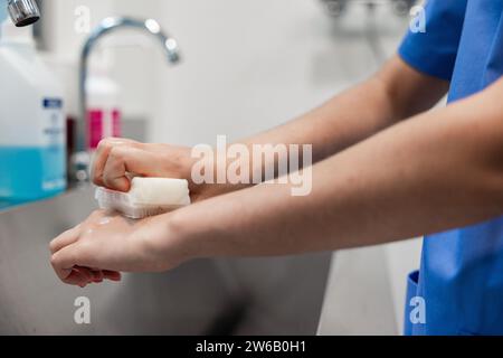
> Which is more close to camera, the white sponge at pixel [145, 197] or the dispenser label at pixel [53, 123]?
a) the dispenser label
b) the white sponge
b)
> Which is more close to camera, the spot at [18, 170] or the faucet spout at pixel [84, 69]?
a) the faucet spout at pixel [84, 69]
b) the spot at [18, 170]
b)
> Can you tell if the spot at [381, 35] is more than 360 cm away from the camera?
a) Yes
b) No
b)
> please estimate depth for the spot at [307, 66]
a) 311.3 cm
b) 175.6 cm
b)
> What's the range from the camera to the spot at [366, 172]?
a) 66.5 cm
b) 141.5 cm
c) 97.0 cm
a)
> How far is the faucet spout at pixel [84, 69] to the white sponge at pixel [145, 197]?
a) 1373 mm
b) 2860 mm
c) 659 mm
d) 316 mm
c)
